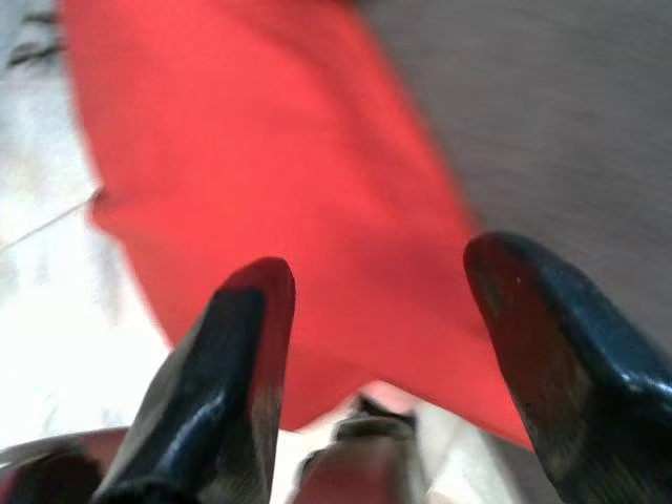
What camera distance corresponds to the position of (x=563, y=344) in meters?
0.063

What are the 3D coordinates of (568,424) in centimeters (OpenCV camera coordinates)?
(3.5, 2.6, 6.3)

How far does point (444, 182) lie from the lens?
0.213 metres

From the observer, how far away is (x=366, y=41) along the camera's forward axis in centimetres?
21.8

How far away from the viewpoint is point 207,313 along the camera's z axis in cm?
6.7

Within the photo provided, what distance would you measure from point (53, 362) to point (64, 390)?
49mm

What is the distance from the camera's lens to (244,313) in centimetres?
6.6

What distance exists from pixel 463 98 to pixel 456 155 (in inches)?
1.12

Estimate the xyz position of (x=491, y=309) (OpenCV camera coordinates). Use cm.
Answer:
(3.2, 1.2, 8.7)

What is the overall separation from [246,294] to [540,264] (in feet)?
0.165

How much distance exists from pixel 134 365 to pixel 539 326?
2.395 ft

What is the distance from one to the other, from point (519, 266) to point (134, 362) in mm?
725

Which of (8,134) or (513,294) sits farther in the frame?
(8,134)

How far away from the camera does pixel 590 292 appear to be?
2.60 inches

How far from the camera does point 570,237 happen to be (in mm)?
199

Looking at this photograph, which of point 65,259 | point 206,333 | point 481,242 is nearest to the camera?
point 206,333

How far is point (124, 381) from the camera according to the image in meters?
0.684

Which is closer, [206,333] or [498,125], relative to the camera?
[206,333]

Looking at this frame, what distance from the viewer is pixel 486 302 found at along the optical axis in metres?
0.089

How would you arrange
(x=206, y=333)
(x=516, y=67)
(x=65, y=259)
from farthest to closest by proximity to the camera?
1. (x=65, y=259)
2. (x=516, y=67)
3. (x=206, y=333)

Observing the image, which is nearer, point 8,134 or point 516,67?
point 516,67

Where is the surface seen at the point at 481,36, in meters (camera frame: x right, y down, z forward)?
(0.071, -0.104, 0.204)

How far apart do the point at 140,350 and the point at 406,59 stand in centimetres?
63.7
